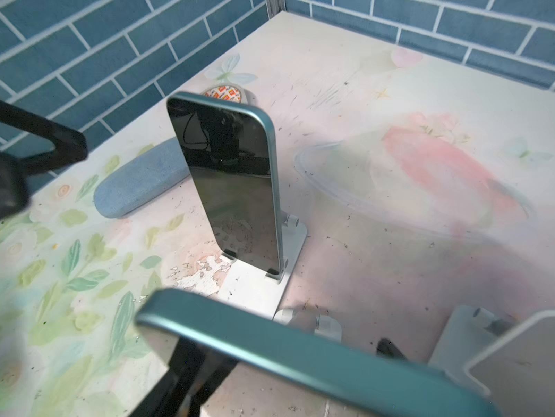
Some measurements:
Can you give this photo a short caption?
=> Phones and stands on a floral tabletop
Judging from the image, how far is the point at (201, 387) from the blue case @ (139, 181), in centimetres? Just the number.
=> 31.0
How much distance lies between the point at (376, 276) and the white phone stand @ (259, 288), point to point, in centimetres? Just the number.
=> 12.3
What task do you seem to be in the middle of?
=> Placing phones on stands
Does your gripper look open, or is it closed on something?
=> It looks closed on a teal-edged, phone-like object.
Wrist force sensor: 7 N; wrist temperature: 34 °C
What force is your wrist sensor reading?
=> 7 N
